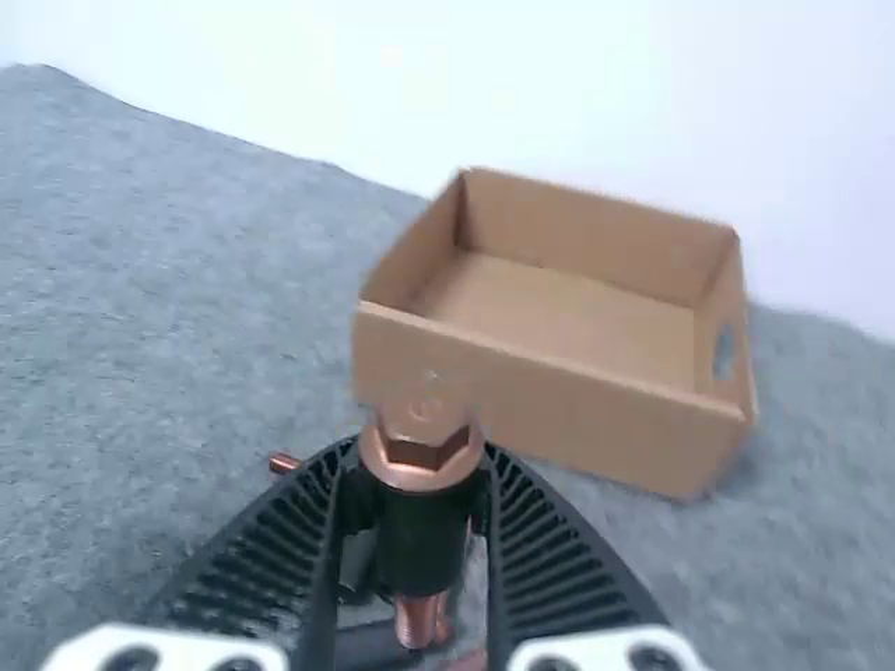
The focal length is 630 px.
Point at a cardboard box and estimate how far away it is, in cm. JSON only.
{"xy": [582, 308], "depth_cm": 43.4}
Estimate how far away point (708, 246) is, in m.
0.42
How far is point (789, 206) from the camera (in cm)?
43.2
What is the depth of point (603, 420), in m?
0.29
